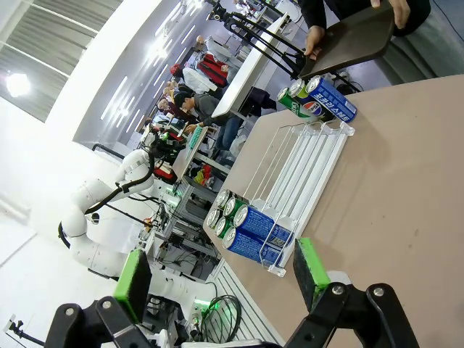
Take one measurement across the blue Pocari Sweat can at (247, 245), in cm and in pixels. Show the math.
Actual size ≈ 13.7 cm
Opposite edges: (224, 235), (279, 261)
Size in pixels = √((279 − 224)² + (261 − 235)²) = 61 px
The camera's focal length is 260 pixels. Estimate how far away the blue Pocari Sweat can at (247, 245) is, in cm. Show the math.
Depth = focal length × actual size / size in pixels = 260 × 13.7 / 61 = 58.4 cm
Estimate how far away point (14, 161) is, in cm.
322.7
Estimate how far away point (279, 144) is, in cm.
89.5
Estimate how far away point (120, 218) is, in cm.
303.2
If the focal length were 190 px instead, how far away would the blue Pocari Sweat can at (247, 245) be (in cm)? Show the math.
Depth = focal length × actual size / size in pixels = 190 × 13.7 / 61 = 42.7 cm
